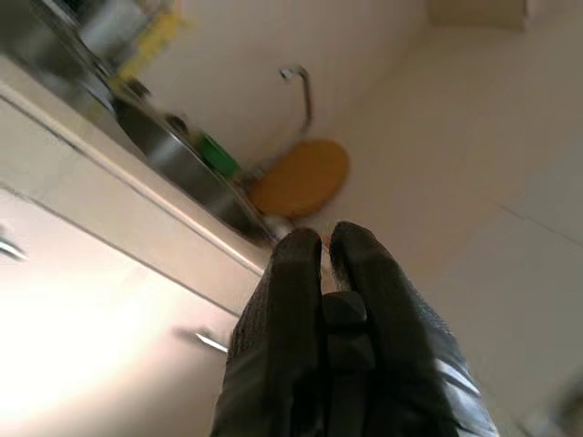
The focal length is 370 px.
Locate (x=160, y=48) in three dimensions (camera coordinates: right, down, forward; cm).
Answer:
(-30.0, -37.4, 84.1)

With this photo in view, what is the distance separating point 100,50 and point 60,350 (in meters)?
0.60

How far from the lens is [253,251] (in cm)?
57.1

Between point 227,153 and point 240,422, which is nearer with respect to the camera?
point 240,422

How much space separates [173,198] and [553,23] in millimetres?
959

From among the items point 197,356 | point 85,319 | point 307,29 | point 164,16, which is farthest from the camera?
point 307,29

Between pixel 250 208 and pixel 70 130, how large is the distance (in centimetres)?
57.1

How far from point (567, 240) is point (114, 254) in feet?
2.17

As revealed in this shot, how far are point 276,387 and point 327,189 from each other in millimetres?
855

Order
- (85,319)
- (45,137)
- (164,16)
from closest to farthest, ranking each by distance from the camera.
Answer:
1. (45,137)
2. (85,319)
3. (164,16)

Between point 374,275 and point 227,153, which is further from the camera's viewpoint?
point 227,153

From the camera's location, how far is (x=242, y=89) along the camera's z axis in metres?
0.96

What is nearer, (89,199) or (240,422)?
(240,422)

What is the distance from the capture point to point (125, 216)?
409mm

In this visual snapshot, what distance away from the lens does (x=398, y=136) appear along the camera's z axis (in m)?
0.91

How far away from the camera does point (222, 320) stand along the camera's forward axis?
55.1cm

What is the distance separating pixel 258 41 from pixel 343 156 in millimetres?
358

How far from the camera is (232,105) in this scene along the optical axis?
973 millimetres

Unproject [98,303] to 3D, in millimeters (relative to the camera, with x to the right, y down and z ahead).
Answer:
(-240, 113, 456)

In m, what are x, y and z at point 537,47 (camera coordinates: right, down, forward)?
(0.566, -0.379, 0.849)

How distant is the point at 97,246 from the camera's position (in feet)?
1.37

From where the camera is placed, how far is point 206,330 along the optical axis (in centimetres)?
54.9

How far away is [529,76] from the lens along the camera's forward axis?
2.700ft
